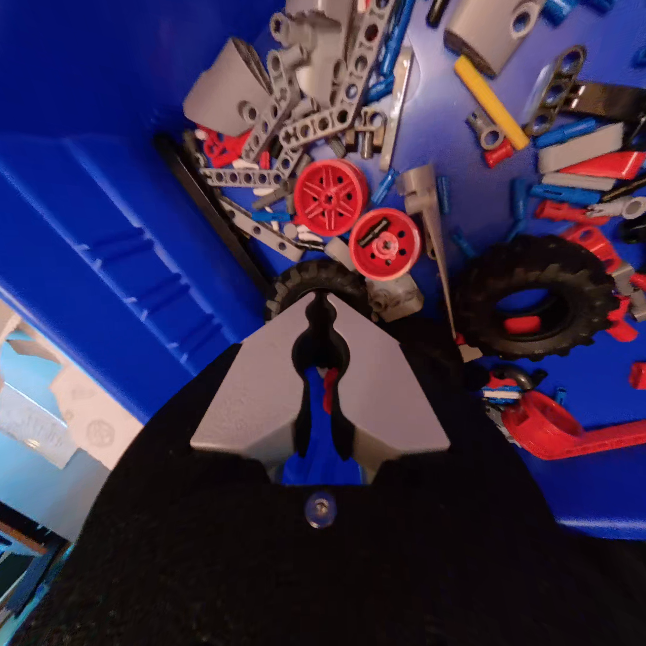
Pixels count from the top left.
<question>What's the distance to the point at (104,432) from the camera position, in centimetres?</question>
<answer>19.0 cm or so.</answer>
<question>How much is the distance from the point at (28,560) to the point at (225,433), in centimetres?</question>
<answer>I'd say 480.7 cm.</answer>
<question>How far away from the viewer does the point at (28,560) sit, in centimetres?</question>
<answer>Roughly 283.8 cm.</answer>
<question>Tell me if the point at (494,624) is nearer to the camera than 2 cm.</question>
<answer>nope</answer>
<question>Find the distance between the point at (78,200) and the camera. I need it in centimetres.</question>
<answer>The camera is 10.2 cm from the point at (78,200).</answer>
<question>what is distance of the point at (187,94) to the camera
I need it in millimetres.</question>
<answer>117 mm.</answer>
